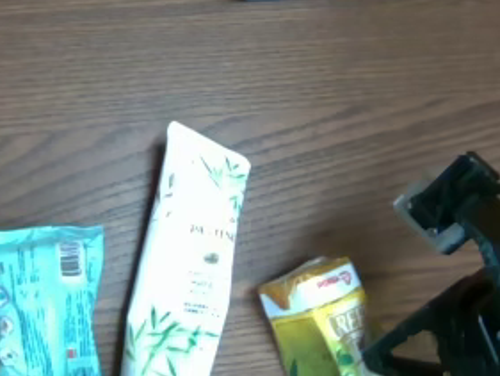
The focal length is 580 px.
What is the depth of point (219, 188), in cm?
38.7
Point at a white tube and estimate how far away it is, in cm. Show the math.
Location: (178, 300)
Opposite edges: (134, 289), (227, 309)
Size in pixels = √((227 - 134)² + (309 - 289)²) = 95 px
Physical size ≈ 6.0 cm
Distance = focal length × physical size / size in pixels = 580 × 6.0 / 95 = 36.6 cm
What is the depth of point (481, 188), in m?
0.298
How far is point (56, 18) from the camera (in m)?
0.421
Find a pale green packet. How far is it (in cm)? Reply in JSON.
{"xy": [41, 261], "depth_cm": 36.6}
